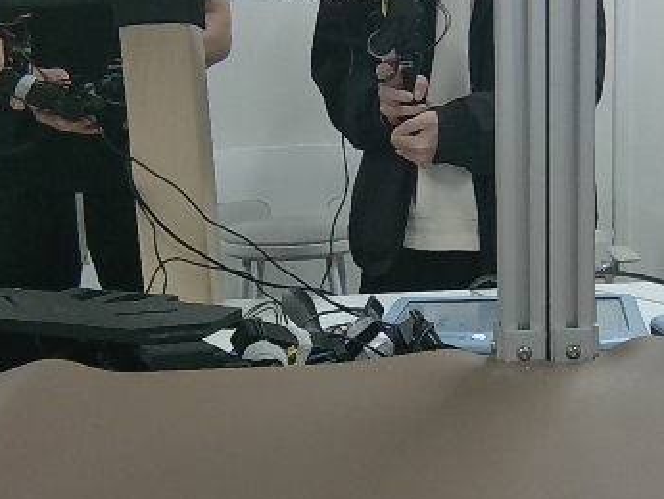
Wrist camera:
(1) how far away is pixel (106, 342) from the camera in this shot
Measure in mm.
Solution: I'd estimate 676 millimetres.
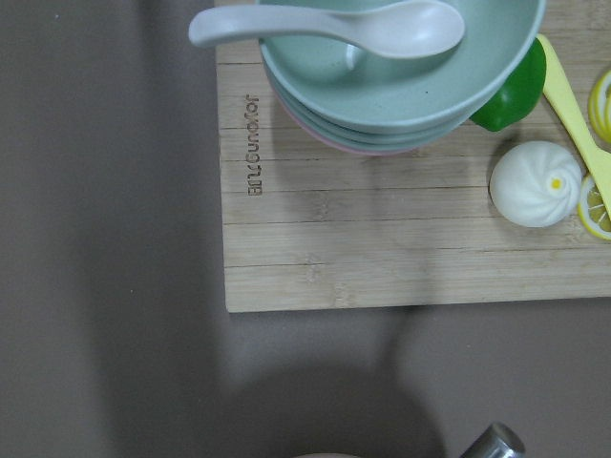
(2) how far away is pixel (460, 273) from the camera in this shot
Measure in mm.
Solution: I'd estimate 322 millimetres.
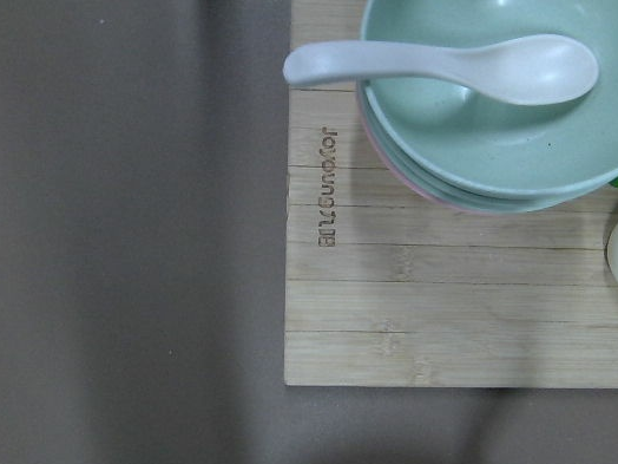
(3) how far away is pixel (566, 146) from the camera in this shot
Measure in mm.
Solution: I'd estimate 247 millimetres.
